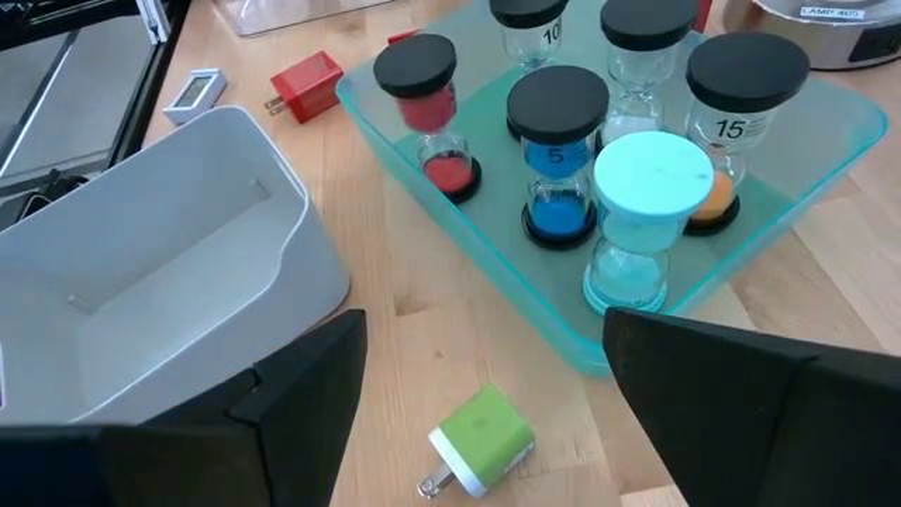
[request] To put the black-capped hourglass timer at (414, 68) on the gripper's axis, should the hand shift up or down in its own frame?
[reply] up
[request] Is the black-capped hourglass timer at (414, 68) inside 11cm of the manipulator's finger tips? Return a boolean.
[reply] false
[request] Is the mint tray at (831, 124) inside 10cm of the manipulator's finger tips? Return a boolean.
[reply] false
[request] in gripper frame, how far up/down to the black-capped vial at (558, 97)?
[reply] up by 4.8cm
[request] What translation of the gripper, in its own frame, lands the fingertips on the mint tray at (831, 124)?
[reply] right by 18.2cm / up by 3.6cm / forward by 14.2cm
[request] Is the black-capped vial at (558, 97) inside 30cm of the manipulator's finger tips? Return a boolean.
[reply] true
